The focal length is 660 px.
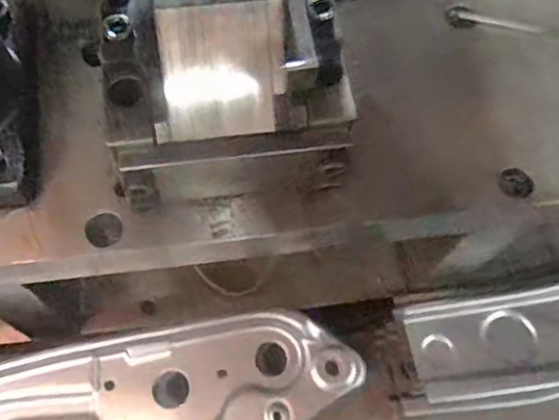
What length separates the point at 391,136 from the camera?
1.367 ft

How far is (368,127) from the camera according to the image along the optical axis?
1.375ft

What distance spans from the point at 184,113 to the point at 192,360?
23.5cm

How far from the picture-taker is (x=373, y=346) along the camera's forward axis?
22.56 inches

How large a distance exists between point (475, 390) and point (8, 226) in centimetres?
37.1

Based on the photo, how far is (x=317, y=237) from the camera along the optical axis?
15.65 inches

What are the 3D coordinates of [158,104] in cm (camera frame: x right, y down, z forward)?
(-6.3, -5.4, 33.6)

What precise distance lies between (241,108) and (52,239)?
0.135m

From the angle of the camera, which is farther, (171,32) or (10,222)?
(10,222)

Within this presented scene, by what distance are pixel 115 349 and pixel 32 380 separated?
6.4 centimetres

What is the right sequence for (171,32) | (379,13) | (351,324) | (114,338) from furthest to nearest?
(351,324) > (114,338) > (379,13) > (171,32)

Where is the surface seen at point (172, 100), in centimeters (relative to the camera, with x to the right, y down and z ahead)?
(-5.4, -5.5, 33.0)

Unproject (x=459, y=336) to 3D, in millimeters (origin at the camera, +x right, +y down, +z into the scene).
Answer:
(140, 98, 542)

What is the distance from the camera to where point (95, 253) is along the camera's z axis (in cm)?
37.8

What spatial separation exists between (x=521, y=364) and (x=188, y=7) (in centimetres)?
39.3

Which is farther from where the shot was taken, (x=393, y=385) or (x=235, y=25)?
(x=393, y=385)

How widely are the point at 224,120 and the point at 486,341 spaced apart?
0.317 m

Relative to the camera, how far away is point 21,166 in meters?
0.359

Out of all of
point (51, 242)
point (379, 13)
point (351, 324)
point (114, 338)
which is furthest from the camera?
point (351, 324)

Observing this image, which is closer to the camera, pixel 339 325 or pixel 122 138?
pixel 122 138

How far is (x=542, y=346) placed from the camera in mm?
545

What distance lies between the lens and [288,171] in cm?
38.7

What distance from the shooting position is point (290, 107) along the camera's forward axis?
1.119 feet
